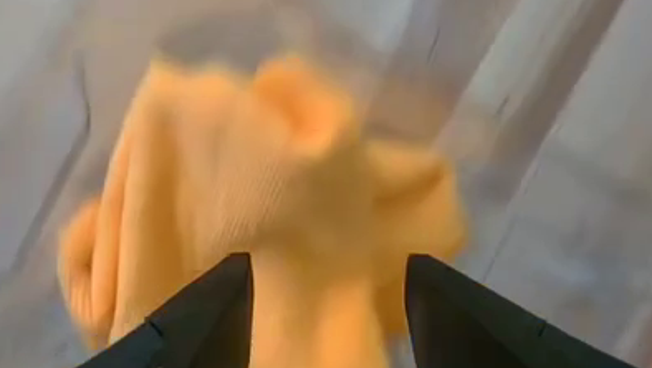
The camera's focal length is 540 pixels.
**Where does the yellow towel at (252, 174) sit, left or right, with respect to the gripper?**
left

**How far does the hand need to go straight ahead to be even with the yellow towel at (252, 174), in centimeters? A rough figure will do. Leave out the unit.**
6

